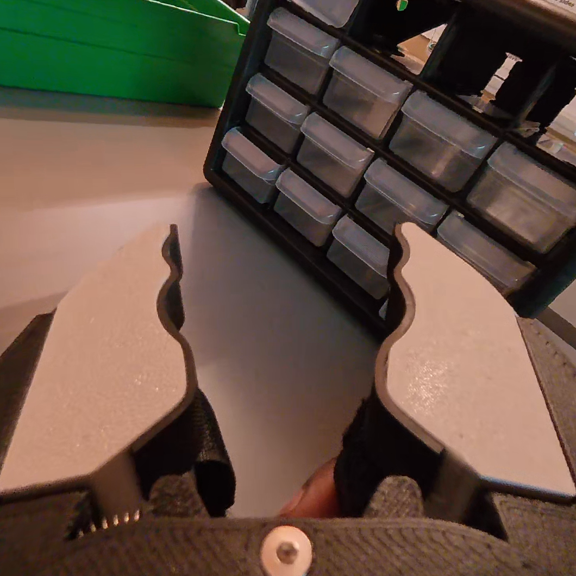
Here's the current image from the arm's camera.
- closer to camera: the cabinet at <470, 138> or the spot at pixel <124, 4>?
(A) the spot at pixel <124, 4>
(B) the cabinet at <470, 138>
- B
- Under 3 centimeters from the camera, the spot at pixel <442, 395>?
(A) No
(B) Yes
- A
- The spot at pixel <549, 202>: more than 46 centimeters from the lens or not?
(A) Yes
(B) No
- B
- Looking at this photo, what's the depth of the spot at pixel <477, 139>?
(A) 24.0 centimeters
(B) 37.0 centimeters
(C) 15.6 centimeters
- A
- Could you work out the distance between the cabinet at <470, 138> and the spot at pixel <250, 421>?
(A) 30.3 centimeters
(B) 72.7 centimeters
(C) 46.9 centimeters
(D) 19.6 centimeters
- D
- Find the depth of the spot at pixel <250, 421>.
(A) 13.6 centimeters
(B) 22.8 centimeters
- B
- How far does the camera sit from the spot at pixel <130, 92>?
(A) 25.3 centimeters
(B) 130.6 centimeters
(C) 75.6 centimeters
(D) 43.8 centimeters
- D
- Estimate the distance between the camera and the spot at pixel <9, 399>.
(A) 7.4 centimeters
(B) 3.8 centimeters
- A
